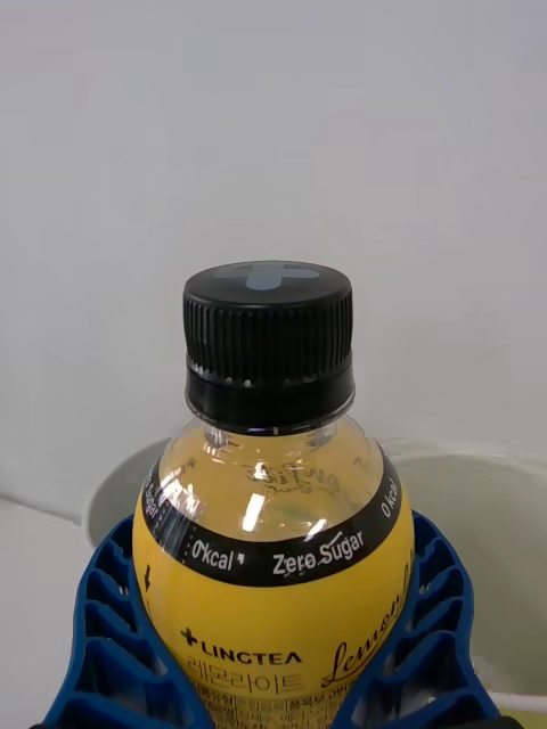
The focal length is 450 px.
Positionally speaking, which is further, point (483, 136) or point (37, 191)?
point (37, 191)

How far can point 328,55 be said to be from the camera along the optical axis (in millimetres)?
308

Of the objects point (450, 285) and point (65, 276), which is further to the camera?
point (65, 276)

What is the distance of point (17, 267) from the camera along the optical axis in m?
0.495

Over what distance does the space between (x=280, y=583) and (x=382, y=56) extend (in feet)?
1.107

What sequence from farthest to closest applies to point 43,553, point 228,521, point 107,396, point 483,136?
point 43,553 → point 107,396 → point 483,136 → point 228,521

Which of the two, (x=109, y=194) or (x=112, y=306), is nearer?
(x=109, y=194)

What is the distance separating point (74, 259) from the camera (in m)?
0.465

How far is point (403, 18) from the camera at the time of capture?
0.284m

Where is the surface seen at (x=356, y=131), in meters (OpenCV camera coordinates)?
(0.064, -0.173, 0.325)

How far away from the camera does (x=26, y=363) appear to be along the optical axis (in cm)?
57.0

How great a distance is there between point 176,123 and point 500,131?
24.5 centimetres

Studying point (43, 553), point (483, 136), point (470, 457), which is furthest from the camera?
point (43, 553)

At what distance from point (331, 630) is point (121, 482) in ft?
1.228

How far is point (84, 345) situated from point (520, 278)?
444 millimetres

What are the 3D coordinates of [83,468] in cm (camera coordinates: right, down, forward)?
(-26.4, 14.4, 63.7)

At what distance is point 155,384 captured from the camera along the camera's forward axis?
1.662ft

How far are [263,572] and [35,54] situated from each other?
0.471 m

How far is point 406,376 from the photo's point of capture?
1.256 ft

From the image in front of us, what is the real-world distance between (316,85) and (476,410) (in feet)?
0.922

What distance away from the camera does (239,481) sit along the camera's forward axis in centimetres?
8.8

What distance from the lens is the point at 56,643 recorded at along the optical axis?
513 mm

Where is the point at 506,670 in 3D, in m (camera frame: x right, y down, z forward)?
(0.225, 0.287, 0.419)
